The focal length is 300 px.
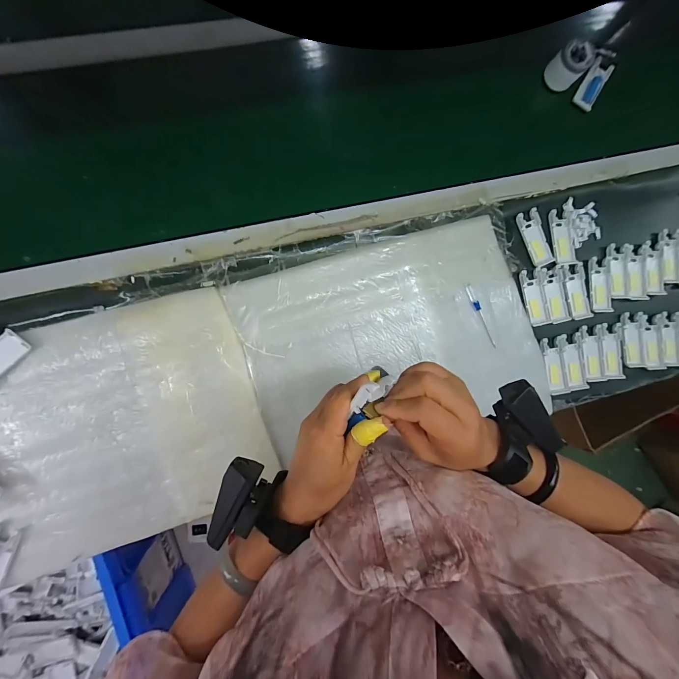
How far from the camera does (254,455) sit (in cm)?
48.2

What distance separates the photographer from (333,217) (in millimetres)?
515

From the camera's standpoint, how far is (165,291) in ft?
1.580

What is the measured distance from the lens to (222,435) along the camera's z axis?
1.556 ft

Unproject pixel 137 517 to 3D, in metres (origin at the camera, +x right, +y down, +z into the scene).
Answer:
(-0.312, 0.275, 0.463)

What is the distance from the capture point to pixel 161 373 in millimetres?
468

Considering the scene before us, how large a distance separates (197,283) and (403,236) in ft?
1.164

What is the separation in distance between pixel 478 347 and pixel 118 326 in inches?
23.39

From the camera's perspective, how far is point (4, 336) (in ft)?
1.449

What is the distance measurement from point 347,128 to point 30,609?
1043mm

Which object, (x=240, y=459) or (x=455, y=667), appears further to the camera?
(x=240, y=459)

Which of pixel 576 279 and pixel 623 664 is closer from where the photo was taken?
pixel 623 664

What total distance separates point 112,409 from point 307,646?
0.443 metres

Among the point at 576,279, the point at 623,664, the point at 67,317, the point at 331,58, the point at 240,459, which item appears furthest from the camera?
the point at 576,279

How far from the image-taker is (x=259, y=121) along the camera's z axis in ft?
1.798

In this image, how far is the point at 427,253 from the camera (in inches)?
20.49

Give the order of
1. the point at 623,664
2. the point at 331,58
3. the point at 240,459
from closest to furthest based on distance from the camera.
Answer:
the point at 623,664 → the point at 240,459 → the point at 331,58

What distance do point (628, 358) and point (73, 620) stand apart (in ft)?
3.749

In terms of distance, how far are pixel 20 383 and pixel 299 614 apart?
527mm

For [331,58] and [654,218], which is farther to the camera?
[654,218]

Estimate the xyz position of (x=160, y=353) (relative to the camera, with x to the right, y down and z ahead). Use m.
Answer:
(-0.280, 0.021, 0.470)

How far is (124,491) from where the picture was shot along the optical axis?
0.462 metres

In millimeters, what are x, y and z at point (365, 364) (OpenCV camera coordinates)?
(45, 44, 516)
